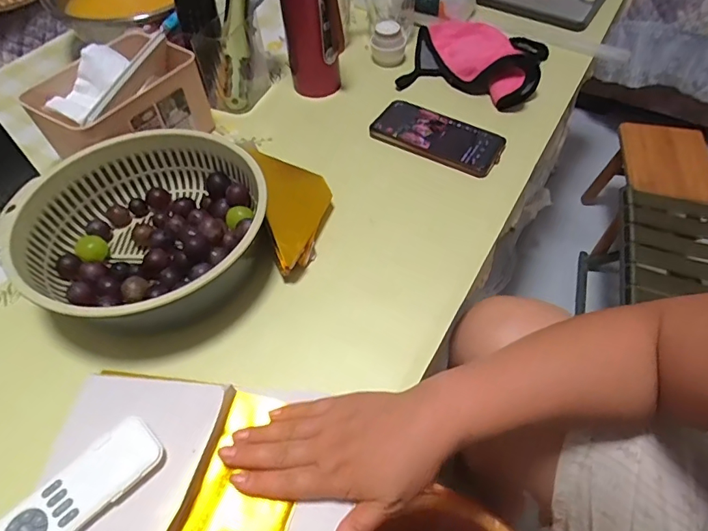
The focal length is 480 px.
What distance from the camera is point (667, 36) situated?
115.6 centimetres

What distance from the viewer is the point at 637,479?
1.280 ft

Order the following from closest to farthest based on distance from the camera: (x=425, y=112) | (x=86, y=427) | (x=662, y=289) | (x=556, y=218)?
(x=86, y=427) → (x=425, y=112) → (x=662, y=289) → (x=556, y=218)

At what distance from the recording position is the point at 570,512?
435 millimetres

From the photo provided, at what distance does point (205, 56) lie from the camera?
616 millimetres

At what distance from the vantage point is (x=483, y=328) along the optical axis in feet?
1.56

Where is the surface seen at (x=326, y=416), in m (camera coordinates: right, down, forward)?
(-0.021, 0.119, 0.381)

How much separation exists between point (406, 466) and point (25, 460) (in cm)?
30.8

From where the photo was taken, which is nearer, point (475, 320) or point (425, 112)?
point (475, 320)

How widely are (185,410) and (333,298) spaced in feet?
0.57

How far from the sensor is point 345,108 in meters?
0.68

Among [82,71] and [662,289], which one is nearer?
[82,71]

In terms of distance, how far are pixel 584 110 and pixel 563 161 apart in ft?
0.59

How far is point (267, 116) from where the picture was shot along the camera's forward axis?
0.67 m

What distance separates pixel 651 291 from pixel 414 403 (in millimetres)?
560

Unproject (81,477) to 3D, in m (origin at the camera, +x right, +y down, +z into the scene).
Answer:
(-0.202, 0.159, 0.376)

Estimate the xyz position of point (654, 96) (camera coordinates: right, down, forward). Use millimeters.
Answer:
(837, -470, 1264)

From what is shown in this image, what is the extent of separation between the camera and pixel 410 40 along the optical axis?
0.75 meters

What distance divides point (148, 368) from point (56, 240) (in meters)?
0.17

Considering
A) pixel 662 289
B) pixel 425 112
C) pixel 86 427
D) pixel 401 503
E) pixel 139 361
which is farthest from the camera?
pixel 662 289

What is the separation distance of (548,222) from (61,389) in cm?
101.8

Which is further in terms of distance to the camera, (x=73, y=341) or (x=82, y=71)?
(x=82, y=71)

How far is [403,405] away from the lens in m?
0.37
